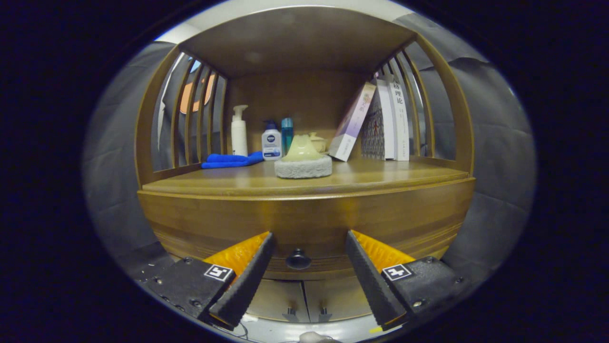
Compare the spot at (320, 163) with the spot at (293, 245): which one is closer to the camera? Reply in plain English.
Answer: Of the spot at (320, 163) and the spot at (293, 245), the lower depth value goes to the spot at (293, 245).
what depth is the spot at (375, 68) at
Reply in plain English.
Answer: The distance between the lens and the spot at (375, 68) is 37.6cm.
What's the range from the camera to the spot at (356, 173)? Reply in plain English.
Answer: The z-distance from the camera to the spot at (356, 173) is 19.7cm.
